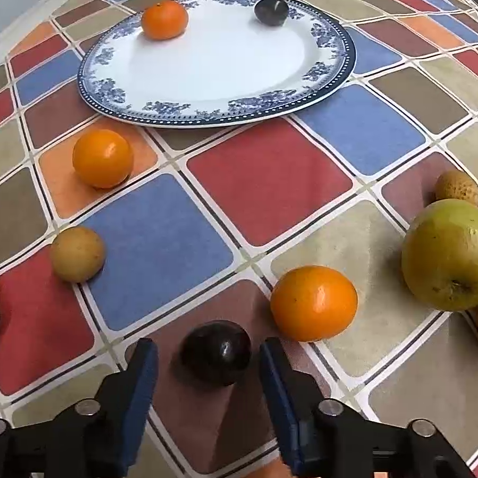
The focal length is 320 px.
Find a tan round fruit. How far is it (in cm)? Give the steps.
Position in the image: (76, 252)
Edges: (77, 226), (77, 282)
Apparent size = 282 − 226 = 56 px
True size ≈ 2.6 cm
Distance from the camera = focal length × true size / apparent size = 320 × 2.6 / 56 = 14.9 cm
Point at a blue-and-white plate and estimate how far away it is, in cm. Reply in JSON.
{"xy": [234, 70], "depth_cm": 20.3}
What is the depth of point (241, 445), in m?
0.119
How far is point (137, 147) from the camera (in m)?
0.186
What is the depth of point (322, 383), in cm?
12.4
